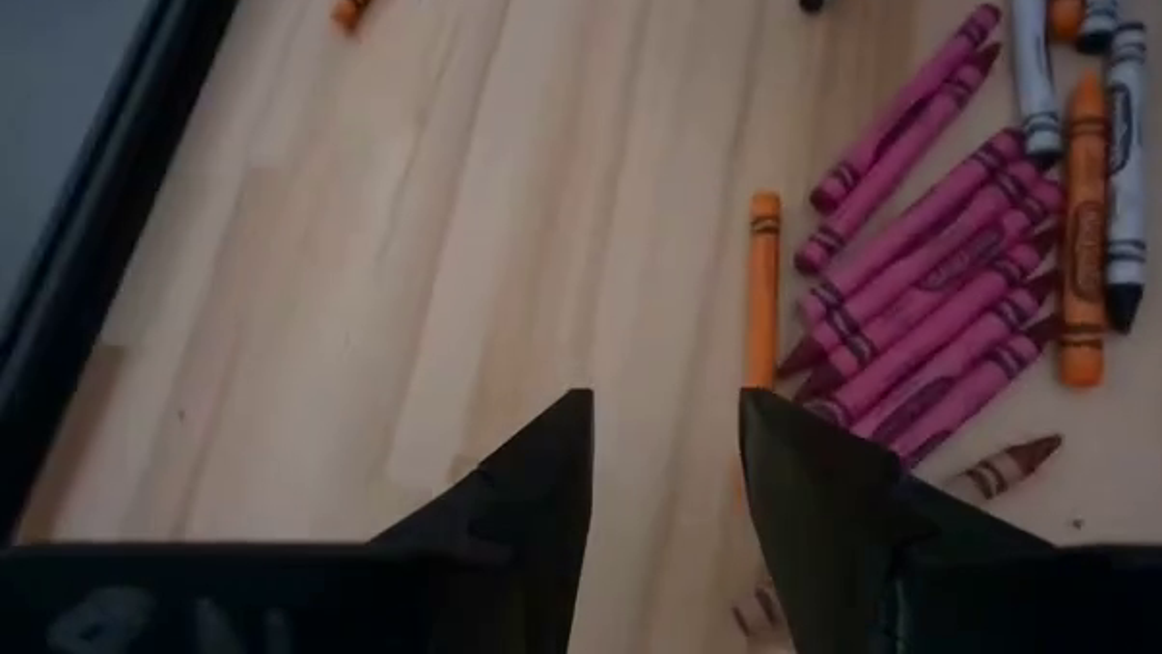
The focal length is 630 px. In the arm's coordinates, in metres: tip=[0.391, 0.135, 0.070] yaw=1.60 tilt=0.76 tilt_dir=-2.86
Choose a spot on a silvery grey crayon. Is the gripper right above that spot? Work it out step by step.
Silvery grey crayon: at (1126, 66)
Spot straight below the gripper: (717, 473)
Gap right in the picture ≈ 0.122 m
Gap up in the picture ≈ 0.106 m
Picture right, in the arm's axes = (cos(yaw), sin(yaw)) = (cos(1.60), sin(1.60)) = (-0.029, 1.000)
Picture up, in the arm's axes = (-sin(yaw), cos(yaw)) = (-1.000, -0.029)
Move = gap right × picture right + gap up × picture up = 0.122 × (-0.029, 1.000) + 0.106 × (-1.000, -0.029) = (-0.110, 0.119) m
Target = tip + move = (0.391, 0.135) + (-0.110, 0.119) = (0.281, 0.254) m
Length of the move = √((-0.110)² + 0.119²) = 0.162 m
Lined up (within 0.02 m)? 0.162 ≥ 0.02, so no
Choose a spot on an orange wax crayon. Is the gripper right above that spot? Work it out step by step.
Orange wax crayon: at (1083, 307)
Spot straight below the gripper: (717, 473)
Gap right in the picture ≈ 0.096 m
Gap up in the picture ≈ 0.037 m
Picture right, in the arm's axes = (cos(yaw), sin(yaw)) = (cos(1.60), sin(1.60)) = (-0.029, 1.000)
Picture up, in the arm's axes = (-sin(yaw), cos(yaw)) = (-1.000, -0.029)
Move = gap right × picture right + gap up × picture up = 0.096 × (-0.029, 1.000) + 0.037 × (-1.000, -0.029) = (-0.040, 0.095) m
Target = tip + move = (0.391, 0.135) + (-0.040, 0.095) = (0.351, 0.230) m
Length of the move = √((-0.040)² + 0.095²) = 0.103 m
Lined up (within 0.02 m)? 0.103 ≥ 0.02, so no
